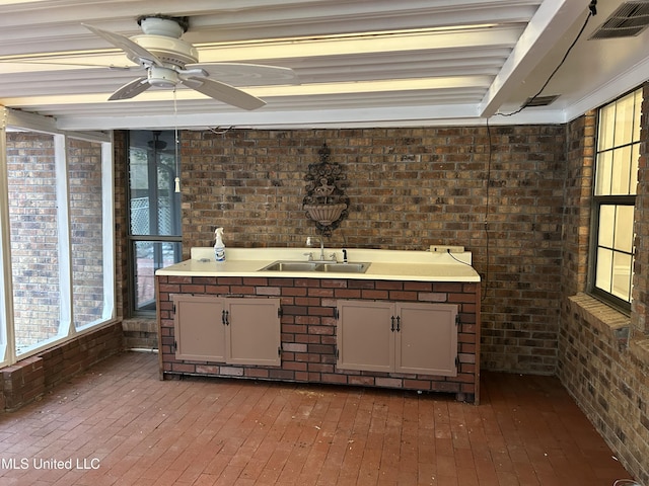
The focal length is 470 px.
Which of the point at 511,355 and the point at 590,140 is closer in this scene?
the point at 590,140

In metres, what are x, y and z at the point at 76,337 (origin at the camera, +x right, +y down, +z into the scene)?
(-2.25, 0.86, 4.28)

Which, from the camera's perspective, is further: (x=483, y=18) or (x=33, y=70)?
(x=33, y=70)

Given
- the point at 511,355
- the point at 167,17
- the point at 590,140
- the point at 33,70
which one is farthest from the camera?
the point at 511,355

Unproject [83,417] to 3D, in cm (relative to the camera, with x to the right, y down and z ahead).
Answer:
(-172, 125, 338)

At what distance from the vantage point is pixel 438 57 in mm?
2543

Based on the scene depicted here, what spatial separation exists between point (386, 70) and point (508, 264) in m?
2.21

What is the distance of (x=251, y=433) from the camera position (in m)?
3.14

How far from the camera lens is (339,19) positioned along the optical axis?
2039mm

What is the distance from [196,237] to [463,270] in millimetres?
2534

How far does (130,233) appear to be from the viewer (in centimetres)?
486

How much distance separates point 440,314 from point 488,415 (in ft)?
2.58

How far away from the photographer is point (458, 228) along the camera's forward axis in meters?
4.20

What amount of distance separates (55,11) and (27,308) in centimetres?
339

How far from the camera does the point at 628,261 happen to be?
305 centimetres

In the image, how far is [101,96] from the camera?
3.55 m

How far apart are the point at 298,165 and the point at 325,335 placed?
1619 mm

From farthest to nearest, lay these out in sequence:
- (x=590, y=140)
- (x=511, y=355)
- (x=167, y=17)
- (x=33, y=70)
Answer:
(x=511, y=355) → (x=590, y=140) → (x=33, y=70) → (x=167, y=17)

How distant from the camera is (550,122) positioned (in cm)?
392

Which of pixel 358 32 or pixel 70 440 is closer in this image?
pixel 358 32

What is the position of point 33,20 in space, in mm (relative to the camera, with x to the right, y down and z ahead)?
(-1265, -969, 2057)

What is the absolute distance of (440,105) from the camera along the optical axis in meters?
3.72

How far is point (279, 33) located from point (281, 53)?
39 centimetres
